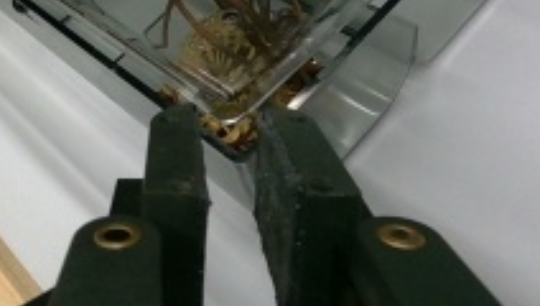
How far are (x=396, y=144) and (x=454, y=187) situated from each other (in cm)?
1.9

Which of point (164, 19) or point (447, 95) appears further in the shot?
point (164, 19)

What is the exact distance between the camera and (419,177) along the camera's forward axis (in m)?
0.154

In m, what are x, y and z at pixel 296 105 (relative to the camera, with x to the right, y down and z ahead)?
(0.004, -0.009, 0.101)

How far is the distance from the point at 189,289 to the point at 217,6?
0.415 feet

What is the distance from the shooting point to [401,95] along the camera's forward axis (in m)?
0.167

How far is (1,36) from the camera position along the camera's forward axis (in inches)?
8.12

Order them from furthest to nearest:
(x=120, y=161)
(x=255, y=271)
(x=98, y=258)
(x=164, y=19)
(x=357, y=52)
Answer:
(x=164, y=19)
(x=120, y=161)
(x=255, y=271)
(x=357, y=52)
(x=98, y=258)

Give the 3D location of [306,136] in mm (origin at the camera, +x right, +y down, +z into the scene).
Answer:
(5, -3, 88)

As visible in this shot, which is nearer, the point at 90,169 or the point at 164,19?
the point at 90,169

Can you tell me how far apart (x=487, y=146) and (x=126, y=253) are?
4.66 inches

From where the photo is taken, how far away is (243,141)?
0.100 m

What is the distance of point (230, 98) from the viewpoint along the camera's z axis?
0.331 ft

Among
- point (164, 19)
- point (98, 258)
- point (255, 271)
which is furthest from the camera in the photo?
point (164, 19)

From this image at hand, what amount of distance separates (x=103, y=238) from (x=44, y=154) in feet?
0.403

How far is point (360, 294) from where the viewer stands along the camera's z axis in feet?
0.228

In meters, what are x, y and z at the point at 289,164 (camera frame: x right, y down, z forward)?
(0.002, 0.002, 0.080)

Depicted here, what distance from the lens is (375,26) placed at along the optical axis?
0.124 meters

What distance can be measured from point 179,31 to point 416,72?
0.250ft

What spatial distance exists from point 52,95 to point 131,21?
0.129 ft

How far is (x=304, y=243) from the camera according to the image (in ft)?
0.243

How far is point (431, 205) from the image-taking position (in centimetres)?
14.9

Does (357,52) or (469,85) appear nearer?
(357,52)
